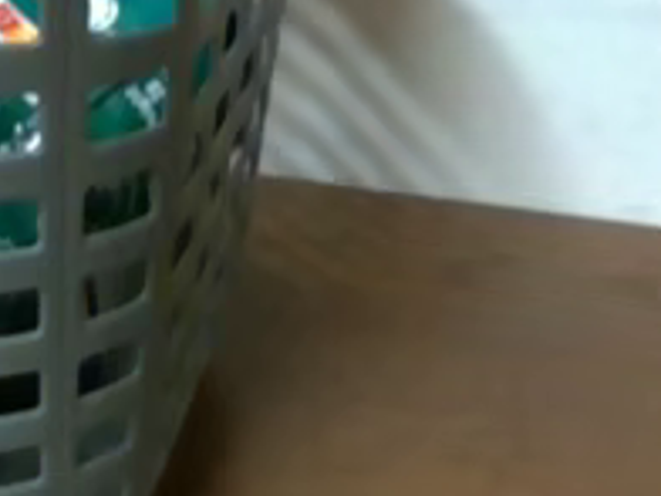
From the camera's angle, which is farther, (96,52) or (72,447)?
(72,447)

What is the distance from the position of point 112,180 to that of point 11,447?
0.070 meters

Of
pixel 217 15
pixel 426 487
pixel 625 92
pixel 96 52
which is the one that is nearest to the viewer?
pixel 96 52

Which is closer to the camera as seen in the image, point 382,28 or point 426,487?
point 426,487

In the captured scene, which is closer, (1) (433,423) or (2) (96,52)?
(2) (96,52)

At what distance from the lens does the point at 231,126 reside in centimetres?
32.6

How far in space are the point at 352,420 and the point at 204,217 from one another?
145 mm

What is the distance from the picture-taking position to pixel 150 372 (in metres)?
0.284

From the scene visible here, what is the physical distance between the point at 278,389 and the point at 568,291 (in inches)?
6.79

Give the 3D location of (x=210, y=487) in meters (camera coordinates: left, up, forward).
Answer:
(0.041, -0.084, 0.382)

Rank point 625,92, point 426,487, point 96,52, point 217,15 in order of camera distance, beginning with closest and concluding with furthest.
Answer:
point 96,52
point 217,15
point 426,487
point 625,92

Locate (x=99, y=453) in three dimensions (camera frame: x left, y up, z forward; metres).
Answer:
(0.059, -0.053, 0.282)

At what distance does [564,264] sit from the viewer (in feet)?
1.850

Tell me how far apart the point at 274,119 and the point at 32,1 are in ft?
1.335

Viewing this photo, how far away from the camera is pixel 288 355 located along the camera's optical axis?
0.466 meters

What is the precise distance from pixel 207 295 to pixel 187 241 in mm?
60

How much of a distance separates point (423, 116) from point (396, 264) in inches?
4.02

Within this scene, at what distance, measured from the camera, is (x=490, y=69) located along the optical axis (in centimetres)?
59.2

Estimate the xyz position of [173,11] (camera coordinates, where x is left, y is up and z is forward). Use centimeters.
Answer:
(3.2, 4.8, 23.5)

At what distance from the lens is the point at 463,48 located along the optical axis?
0.589 meters

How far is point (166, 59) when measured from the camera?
236 mm

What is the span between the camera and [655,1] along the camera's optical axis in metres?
0.562

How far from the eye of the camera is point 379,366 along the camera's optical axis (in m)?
0.462
